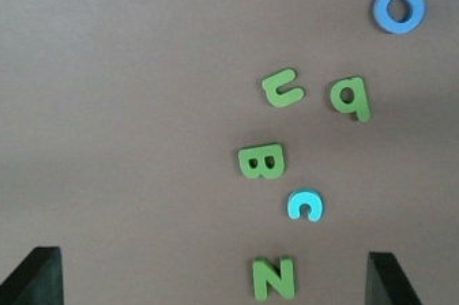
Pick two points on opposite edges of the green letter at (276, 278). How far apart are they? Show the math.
Actual span ≈ 2.9 cm
Opposite edges: (254, 280), (293, 277)
Span in the image = sqrt((293 - 254)^2 + (280 - 277)^2) = 39 px
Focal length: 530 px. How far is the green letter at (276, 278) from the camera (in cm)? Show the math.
Depth = focal length * actual span / span in the image = 530 * 2.9 / 39 = 39.4 cm
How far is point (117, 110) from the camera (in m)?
0.379
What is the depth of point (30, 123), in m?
0.380
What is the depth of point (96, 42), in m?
0.372
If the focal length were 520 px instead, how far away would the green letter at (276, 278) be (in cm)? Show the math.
Depth = focal length * actual span / span in the image = 520 * 2.9 / 39 = 38.7 cm
